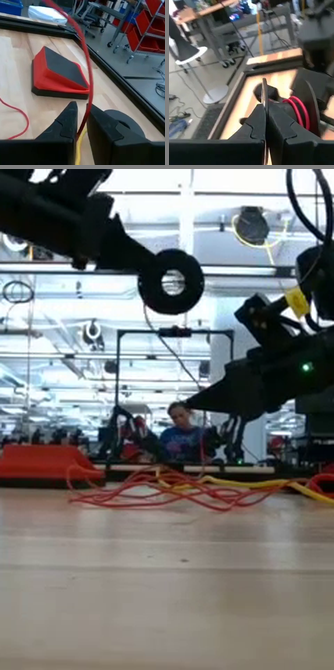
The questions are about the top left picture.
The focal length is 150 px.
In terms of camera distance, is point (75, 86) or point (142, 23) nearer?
point (75, 86)

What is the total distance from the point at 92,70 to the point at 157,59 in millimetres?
3768

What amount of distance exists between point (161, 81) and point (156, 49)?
2.357 ft

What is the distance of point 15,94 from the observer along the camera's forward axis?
0.234 metres

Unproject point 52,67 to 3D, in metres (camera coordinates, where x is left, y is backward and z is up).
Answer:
(0.052, -0.254, 0.026)

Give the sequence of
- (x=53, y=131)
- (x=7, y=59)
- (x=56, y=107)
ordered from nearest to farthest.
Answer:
(x=53, y=131), (x=56, y=107), (x=7, y=59)

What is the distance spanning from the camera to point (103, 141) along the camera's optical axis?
70mm

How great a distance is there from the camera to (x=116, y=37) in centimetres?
350.2

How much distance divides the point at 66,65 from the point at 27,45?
166mm

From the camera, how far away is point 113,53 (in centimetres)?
306.8

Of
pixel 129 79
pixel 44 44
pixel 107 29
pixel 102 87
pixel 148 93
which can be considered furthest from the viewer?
pixel 107 29

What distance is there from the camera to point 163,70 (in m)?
3.180

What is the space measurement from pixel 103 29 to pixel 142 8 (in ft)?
4.685

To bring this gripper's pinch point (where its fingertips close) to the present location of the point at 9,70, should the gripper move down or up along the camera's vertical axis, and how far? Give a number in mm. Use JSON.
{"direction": "up", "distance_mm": 42}

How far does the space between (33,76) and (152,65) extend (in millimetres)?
3422

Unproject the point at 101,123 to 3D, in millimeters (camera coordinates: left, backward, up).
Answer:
(-9, -74, -20)

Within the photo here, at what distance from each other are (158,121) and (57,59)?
22.7 cm

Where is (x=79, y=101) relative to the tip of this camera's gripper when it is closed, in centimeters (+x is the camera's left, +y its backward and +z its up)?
(0.5, -17.1, -1.6)

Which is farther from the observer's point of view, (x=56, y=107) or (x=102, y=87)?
(x=102, y=87)

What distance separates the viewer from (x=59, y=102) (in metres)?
0.257

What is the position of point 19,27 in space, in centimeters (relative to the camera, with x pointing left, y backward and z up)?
(20.0, -45.1, 17.5)

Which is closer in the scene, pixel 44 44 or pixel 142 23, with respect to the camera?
pixel 44 44

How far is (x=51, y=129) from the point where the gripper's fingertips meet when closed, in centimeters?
4.8

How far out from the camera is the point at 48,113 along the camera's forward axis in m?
0.228

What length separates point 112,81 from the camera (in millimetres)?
390

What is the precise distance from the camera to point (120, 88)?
1.210ft

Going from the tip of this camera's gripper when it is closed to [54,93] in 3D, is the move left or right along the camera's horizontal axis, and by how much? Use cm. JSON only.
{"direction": "left", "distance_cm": 4.9}
